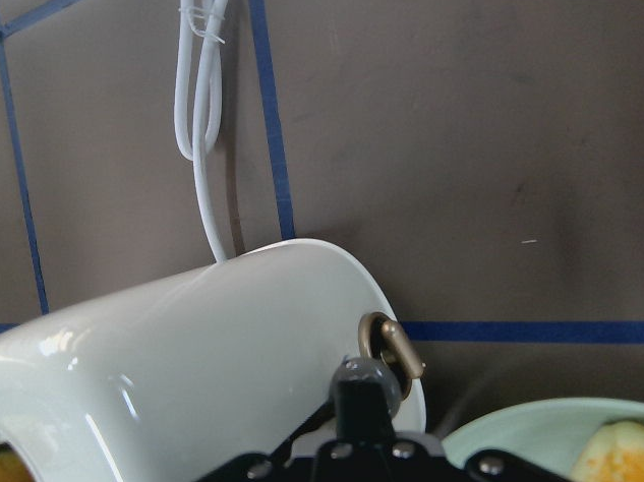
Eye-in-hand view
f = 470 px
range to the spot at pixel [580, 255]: 0.204 m
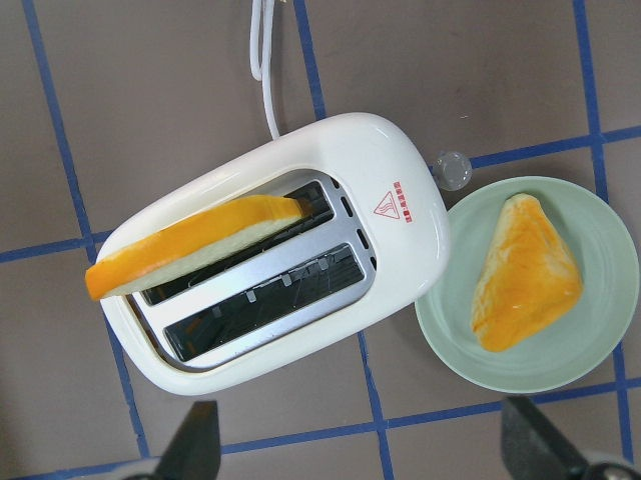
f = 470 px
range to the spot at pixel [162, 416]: 0.479 m
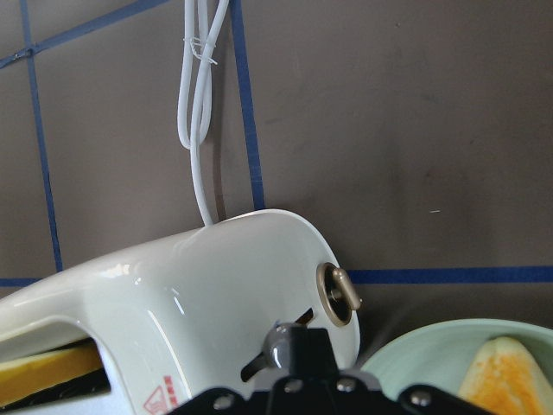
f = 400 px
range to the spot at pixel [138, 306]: 0.155 m
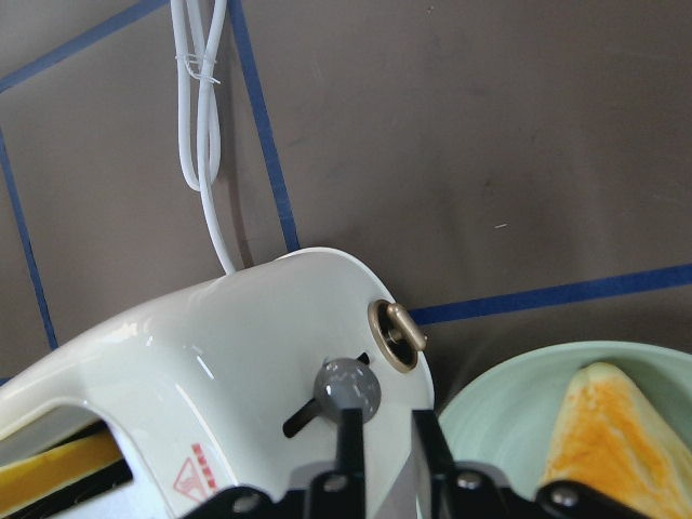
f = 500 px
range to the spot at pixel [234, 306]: 0.184 m
